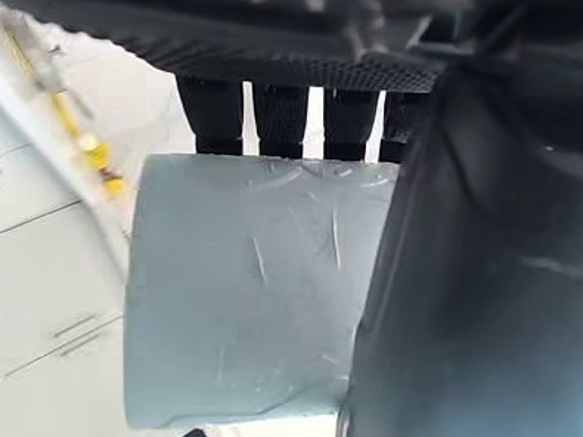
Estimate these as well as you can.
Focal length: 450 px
**Estimate the distance from the camera to the surface at column 278, row 282. Use cm.**
10.4 cm.

**Can you tell me which is farther away, the surface at column 416, row 412 or the surface at column 353, row 205?**
The surface at column 353, row 205.

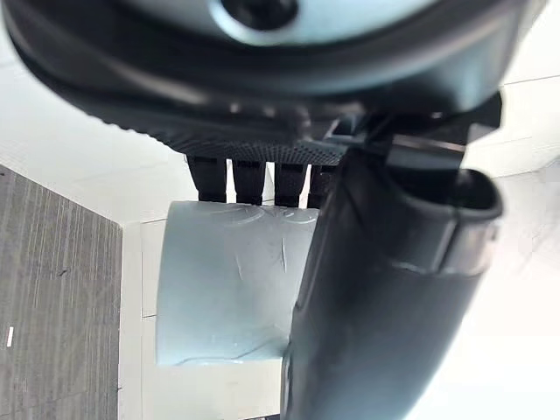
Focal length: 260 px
**Estimate the distance from the camera to the surface at column 327, row 195. Use cm.**
6.2 cm.

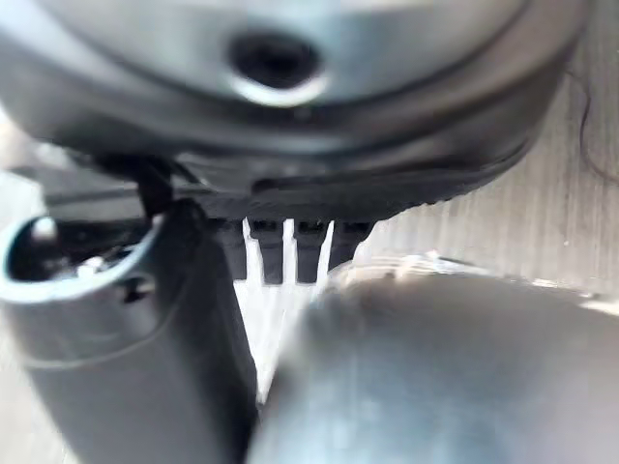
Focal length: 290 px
**Estimate the distance from the camera to the surface at column 268, row 178. Use cm.**
6.0 cm.

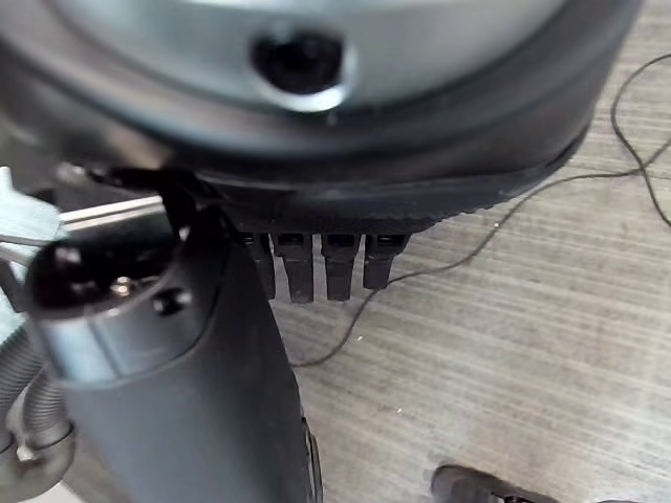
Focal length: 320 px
**Estimate the distance from the camera to the surface at column 545, row 473. Use cm.**
49.7 cm.

